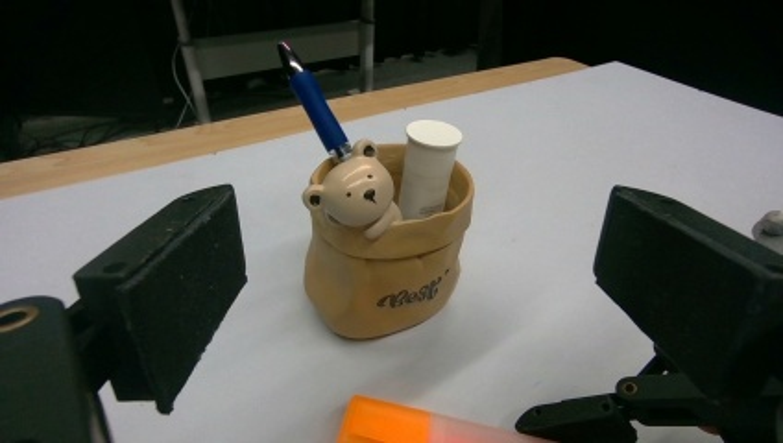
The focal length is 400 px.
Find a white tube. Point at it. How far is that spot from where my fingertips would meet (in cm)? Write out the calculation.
Where the fingertips would meet: at (427, 229), depth ≈ 11.2 cm
White tube: at (429, 170), depth ≈ 18.8 cm
Forward = object depth − fingertip depth = 18.8 − 11.2 = 7.6 cm
Right of the fingertips ≈ 0.8 cm
Down from the fingertips ≈ -2.6 cm
Total distance = √(forward² + right² + down²) = √(7.6² + 0.8² + (-2.6)²) = 8.1 cm
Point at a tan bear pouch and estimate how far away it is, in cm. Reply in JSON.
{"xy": [388, 287], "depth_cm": 18.5}
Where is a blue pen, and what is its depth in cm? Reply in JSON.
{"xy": [309, 96], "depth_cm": 18.6}
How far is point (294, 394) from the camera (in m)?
0.189
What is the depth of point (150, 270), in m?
0.062
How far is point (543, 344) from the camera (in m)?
0.217
